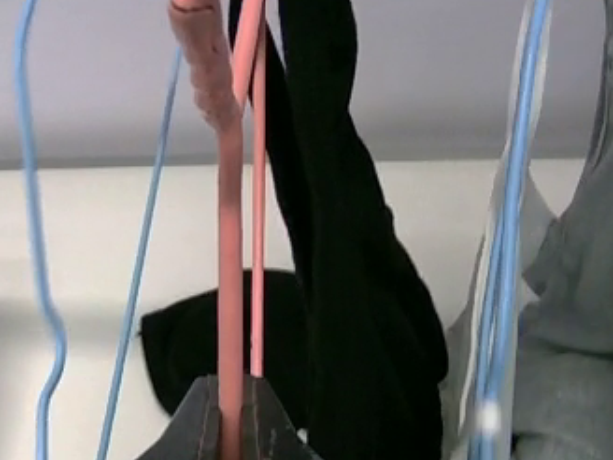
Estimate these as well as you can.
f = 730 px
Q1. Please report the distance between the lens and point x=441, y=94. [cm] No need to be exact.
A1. Looks like 75 centimeters.

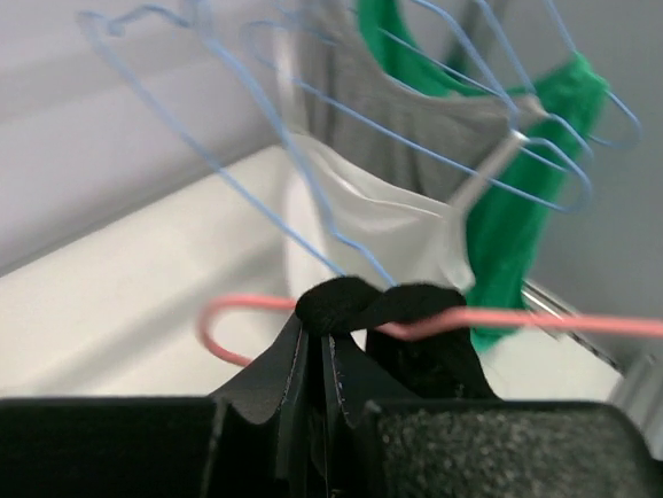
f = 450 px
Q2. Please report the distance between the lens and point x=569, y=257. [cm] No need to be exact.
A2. Looks like 66 centimeters.

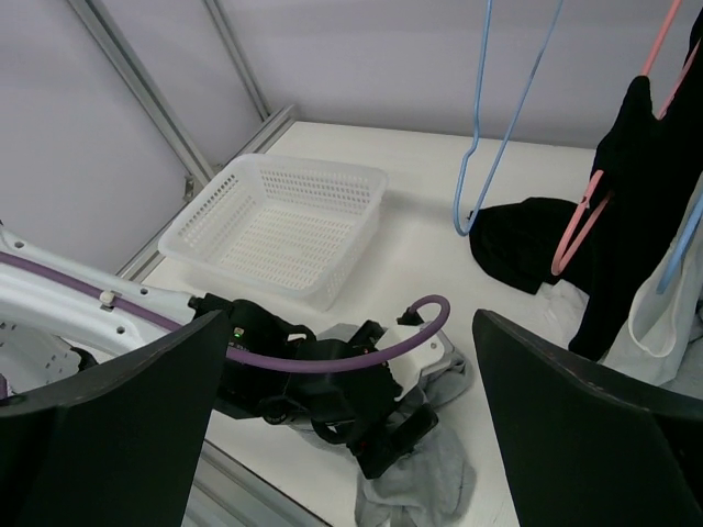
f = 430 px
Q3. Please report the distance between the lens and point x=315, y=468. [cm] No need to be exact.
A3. Looks like 52 centimeters.

